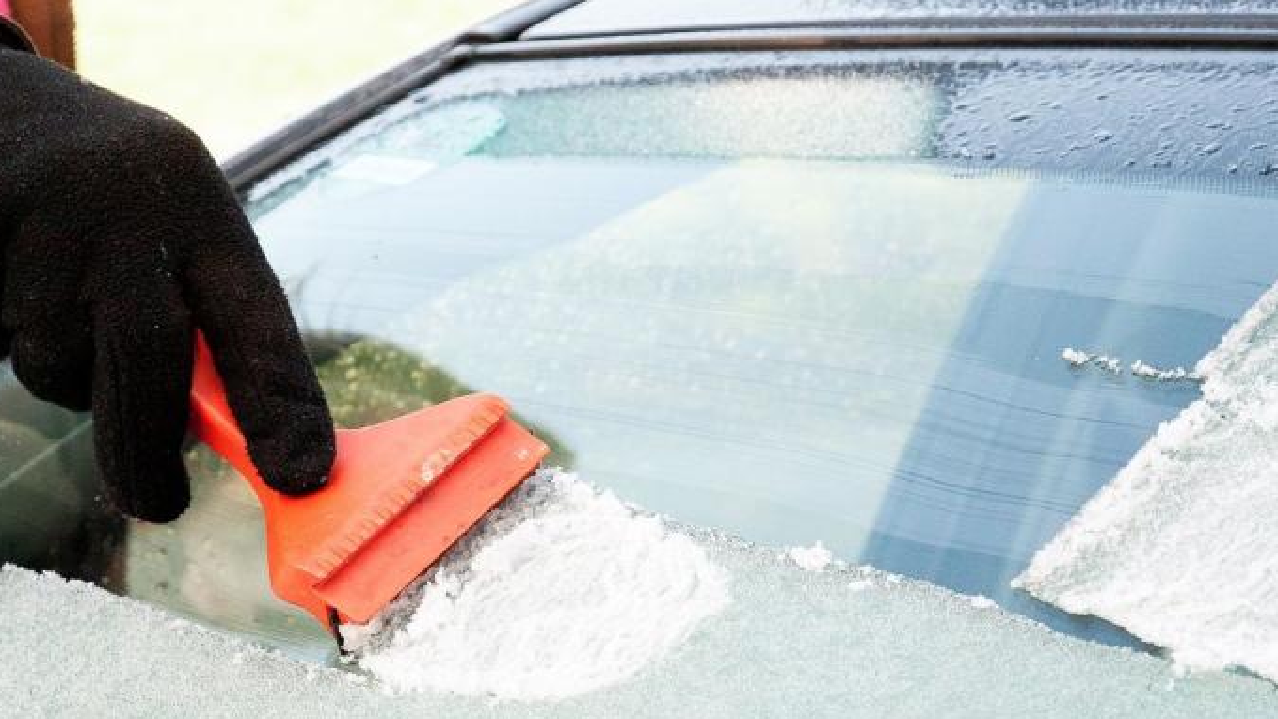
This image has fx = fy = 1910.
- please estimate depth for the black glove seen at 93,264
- Approximately 0.568 meters.
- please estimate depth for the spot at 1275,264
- Approximately 0.644 meters.
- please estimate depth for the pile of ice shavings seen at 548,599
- Approximately 0.580 meters.
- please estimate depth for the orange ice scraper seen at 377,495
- Approximately 0.597 meters.
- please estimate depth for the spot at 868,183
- Approximately 0.743 meters.
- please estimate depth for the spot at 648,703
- Approximately 0.529 meters.
